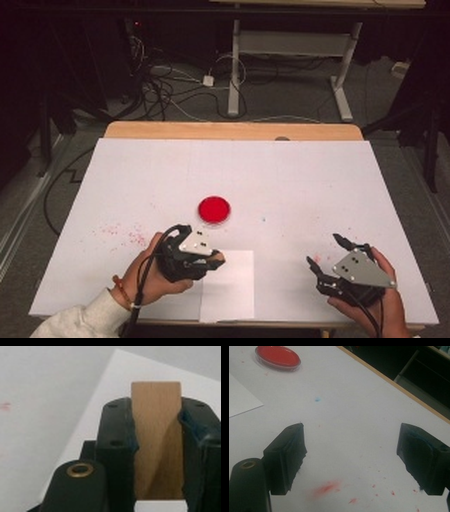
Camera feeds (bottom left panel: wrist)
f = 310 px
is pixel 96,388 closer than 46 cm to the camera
Yes
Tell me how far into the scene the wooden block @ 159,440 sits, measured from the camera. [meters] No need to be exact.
I'd say 0.10 m.
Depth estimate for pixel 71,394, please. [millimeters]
The camera is 194 mm from pixel 71,394.
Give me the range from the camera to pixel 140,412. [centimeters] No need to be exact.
Somewhere near 10 cm.
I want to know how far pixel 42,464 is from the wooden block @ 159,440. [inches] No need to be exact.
The distance is about 4 in.
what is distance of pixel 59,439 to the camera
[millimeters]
It's roughly 183 mm from the lens.
